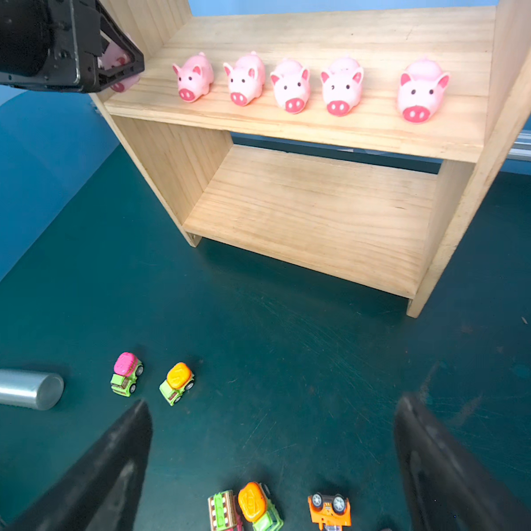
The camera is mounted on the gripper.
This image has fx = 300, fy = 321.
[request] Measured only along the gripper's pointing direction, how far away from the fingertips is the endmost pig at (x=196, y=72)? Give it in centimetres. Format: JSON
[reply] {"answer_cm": 26.4}
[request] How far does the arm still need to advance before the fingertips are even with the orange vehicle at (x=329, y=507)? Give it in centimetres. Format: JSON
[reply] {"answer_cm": 9.9}
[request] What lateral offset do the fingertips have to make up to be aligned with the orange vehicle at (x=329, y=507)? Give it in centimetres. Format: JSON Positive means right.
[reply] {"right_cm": 6.9}
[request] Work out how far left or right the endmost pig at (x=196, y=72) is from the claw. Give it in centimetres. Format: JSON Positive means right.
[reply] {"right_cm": -6.2}
